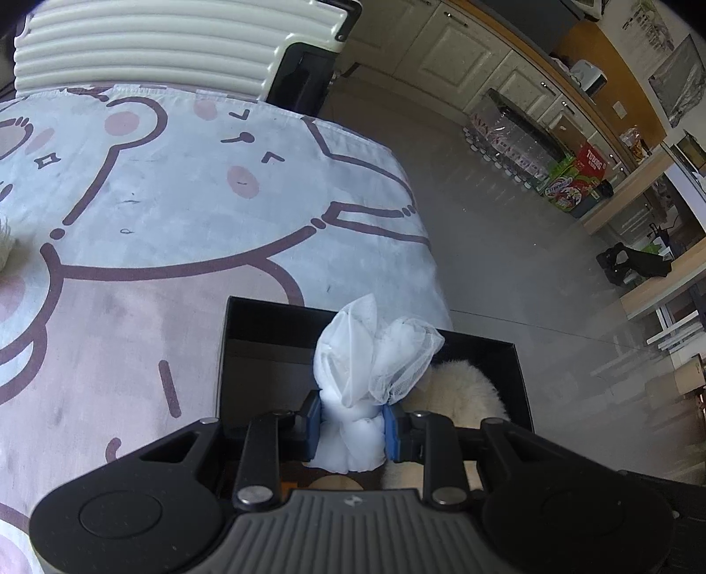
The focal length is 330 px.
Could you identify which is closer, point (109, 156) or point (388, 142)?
point (109, 156)

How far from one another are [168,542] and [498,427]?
9.1cm

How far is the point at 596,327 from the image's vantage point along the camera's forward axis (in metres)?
0.935

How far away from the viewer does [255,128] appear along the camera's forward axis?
12.60 inches

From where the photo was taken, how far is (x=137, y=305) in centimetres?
18.8

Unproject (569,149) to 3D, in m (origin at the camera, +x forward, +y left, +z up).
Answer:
(1.158, -1.044, 0.833)

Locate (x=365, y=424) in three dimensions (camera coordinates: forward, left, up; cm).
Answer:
(12.8, -0.5, -4.0)

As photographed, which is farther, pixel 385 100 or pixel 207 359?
pixel 385 100

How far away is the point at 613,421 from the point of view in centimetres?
75.1

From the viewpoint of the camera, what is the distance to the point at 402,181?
395 millimetres

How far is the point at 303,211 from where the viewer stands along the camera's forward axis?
0.293m

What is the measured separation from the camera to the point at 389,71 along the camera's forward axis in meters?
0.987

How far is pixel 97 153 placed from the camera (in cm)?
22.0

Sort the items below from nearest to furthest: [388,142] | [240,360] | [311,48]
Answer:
[240,360] → [311,48] → [388,142]

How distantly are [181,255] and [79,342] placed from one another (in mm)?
100

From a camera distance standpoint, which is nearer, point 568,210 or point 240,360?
point 240,360

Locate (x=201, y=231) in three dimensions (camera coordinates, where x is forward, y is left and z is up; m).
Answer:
(0.236, 0.119, 0.073)

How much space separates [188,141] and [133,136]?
6.5 cm

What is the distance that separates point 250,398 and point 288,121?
1.086 feet

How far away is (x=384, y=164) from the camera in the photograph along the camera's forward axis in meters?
0.394

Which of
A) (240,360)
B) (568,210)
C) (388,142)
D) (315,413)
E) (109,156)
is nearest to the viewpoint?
(315,413)

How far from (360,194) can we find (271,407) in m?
0.247

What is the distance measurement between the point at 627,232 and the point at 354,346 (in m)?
2.794
